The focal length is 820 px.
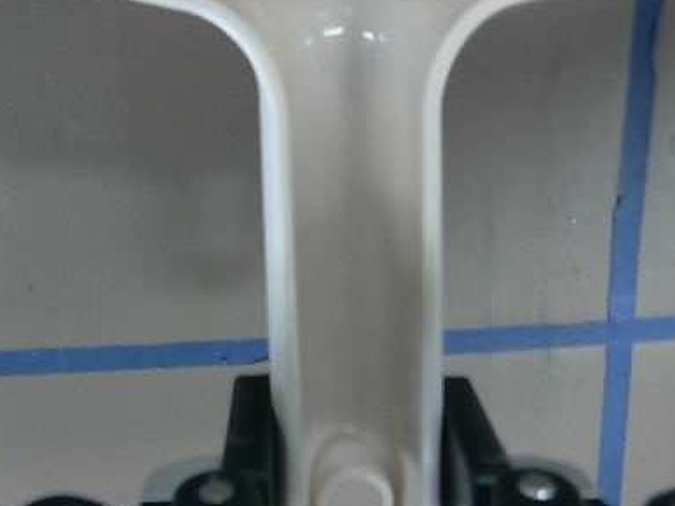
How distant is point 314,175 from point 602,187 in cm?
16.3

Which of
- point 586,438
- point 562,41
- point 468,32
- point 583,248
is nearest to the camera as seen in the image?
point 468,32

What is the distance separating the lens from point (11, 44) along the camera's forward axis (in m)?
0.252

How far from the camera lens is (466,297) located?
290 millimetres

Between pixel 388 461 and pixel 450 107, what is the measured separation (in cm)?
14.8

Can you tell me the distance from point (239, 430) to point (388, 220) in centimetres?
4.6

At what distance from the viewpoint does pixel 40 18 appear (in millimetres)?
250

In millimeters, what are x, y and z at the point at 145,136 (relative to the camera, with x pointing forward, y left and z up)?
(264, 63, 38)

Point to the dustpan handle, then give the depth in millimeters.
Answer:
(349, 330), 152 millimeters

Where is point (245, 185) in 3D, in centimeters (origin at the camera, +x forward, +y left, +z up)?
(27.2, 3.1, 2.3)

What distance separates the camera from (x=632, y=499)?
1.056ft

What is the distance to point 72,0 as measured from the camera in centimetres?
24.9

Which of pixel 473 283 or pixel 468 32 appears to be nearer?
pixel 468 32

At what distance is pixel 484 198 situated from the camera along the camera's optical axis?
0.917 ft

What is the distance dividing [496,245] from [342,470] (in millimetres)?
151

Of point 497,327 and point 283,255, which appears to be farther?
point 497,327

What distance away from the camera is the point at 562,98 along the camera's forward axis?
0.892 ft

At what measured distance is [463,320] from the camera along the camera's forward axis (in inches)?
11.52
